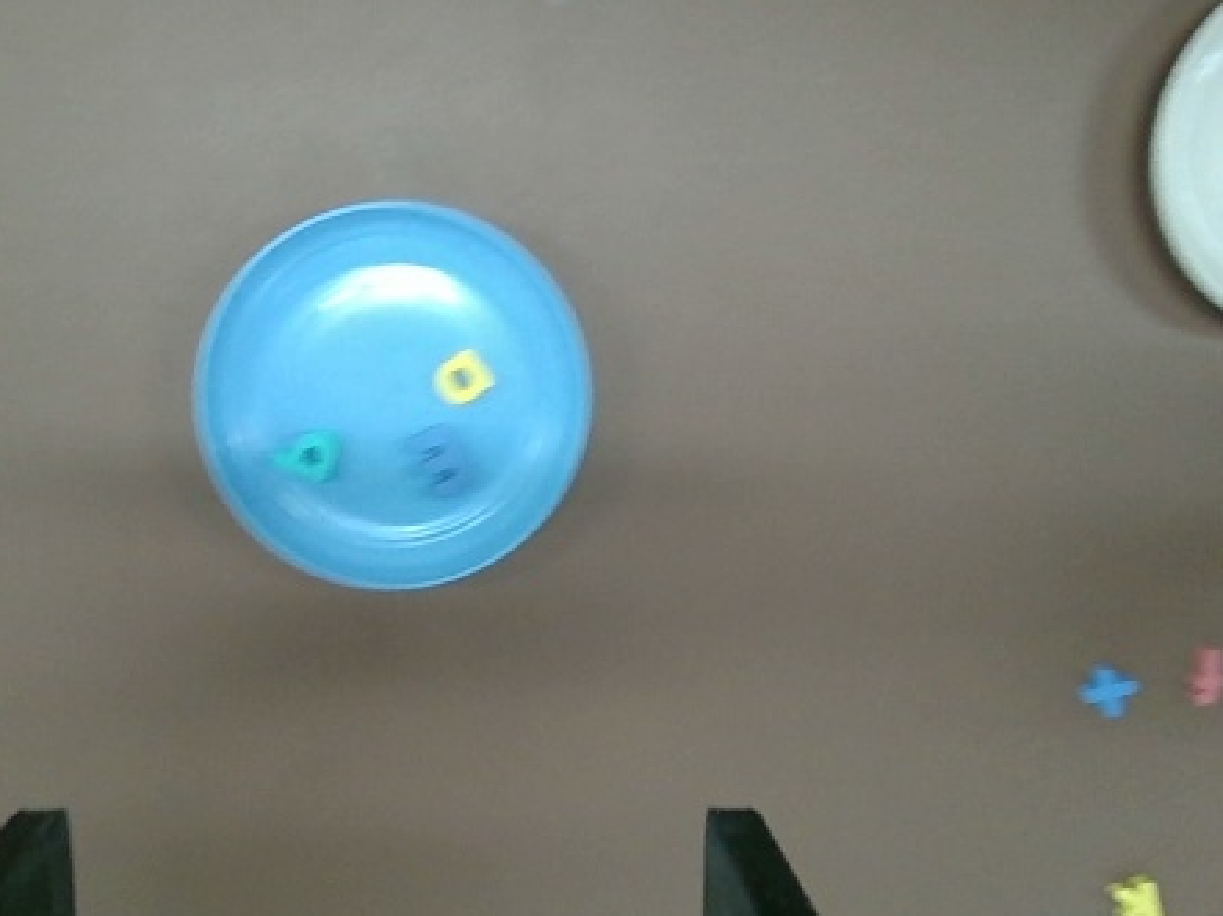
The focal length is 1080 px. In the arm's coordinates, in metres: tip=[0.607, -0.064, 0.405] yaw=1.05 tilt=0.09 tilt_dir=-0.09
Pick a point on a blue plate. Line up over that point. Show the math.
Blue plate: at (391, 380)
Going straight down, the gripper lands at: (410, 415)
Gap right in the image ≈ -0.010 m
Gap up in the image ≈ 0.019 m
Image right, in the arm's axes = (cos(yaw), sin(yaw)) = (cos(1.05), sin(1.05)) = (0.498, 0.867)
Image up, in the arm's axes = (-sin(yaw), cos(yaw)) = (-0.867, 0.498)
Move = gap right · image right + gap up · image up = -0.010 · (0.498, 0.867) + 0.019 · (-0.867, 0.498) = (-0.021, 0.001) m
Target = tip + move = (0.607, -0.064) + (-0.021, 0.001) = (0.586, -0.063) m
Distance to move = √((-0.021)² + 0.001²) = 0.021 m
Already lined up (within 0.02 m)? 0.021 ≥ 0.02, so no
